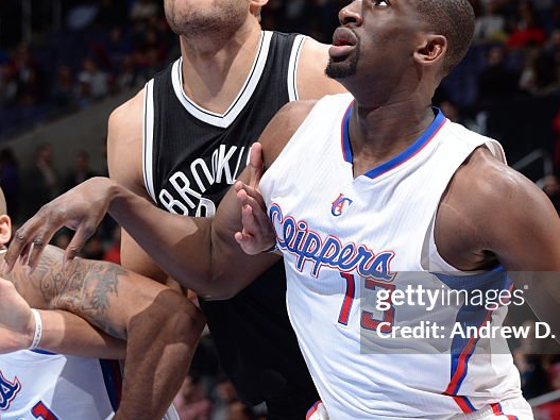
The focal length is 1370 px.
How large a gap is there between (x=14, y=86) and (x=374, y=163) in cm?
1630

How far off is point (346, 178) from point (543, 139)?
10.1m

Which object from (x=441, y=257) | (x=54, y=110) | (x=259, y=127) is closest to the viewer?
(x=441, y=257)

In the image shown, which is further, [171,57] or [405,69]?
[171,57]

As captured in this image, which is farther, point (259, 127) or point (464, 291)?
point (259, 127)

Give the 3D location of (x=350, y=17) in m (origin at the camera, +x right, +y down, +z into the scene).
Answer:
(0.19, -0.53, 3.81)

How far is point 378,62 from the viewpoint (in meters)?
3.75

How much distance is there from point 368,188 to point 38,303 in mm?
1211

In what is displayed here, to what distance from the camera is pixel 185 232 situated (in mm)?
4176

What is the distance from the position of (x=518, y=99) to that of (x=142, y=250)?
32.3 ft

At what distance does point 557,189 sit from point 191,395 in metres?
3.73

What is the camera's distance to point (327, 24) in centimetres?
1745

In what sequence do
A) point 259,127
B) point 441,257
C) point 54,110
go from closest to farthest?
point 441,257
point 259,127
point 54,110

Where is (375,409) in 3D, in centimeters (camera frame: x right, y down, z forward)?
(25, 53, 366)

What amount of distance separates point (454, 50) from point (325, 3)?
14.7 meters

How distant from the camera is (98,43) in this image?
20343 mm

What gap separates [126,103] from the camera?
16.8 ft

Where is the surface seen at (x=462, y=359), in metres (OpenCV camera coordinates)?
(0.48, 0.40, 3.65)

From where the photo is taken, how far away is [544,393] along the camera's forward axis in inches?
369

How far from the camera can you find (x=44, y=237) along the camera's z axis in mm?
3722

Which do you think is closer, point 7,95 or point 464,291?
point 464,291

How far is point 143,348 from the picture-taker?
165 inches

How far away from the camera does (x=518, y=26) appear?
1611cm
